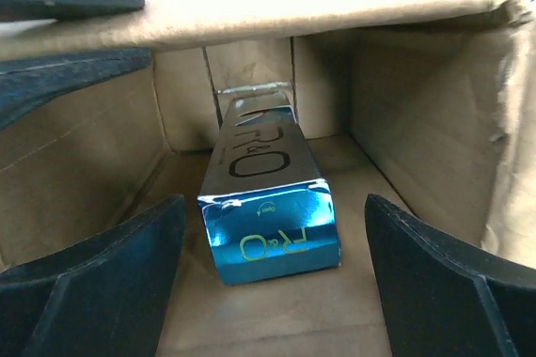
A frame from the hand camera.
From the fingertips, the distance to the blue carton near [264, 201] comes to 1.7 centimeters.
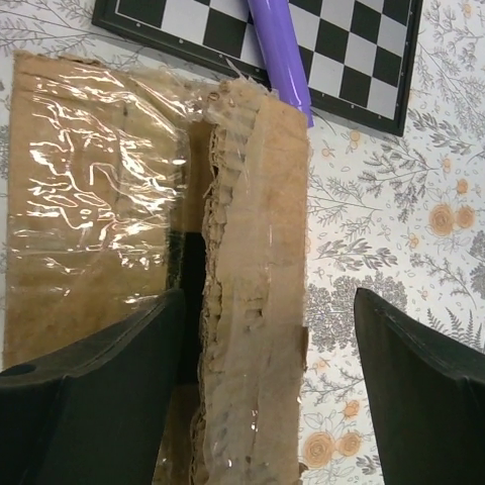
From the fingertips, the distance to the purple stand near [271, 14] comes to 28.4 centimeters.
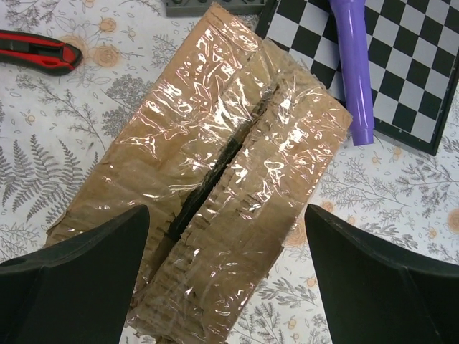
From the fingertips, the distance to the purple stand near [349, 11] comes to 33.7 centimeters.
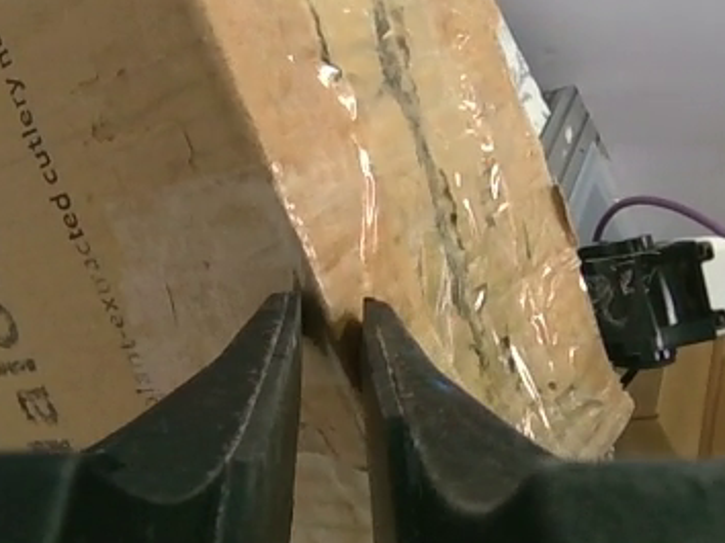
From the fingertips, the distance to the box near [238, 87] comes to 4.5 centimeters.
